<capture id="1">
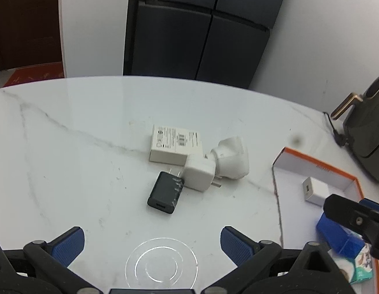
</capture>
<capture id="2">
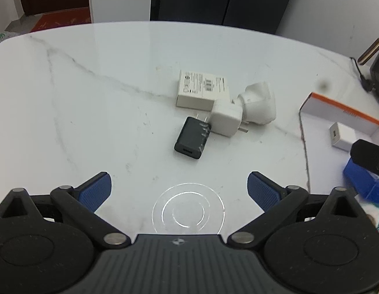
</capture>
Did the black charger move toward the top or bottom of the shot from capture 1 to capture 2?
top
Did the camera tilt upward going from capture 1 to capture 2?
no
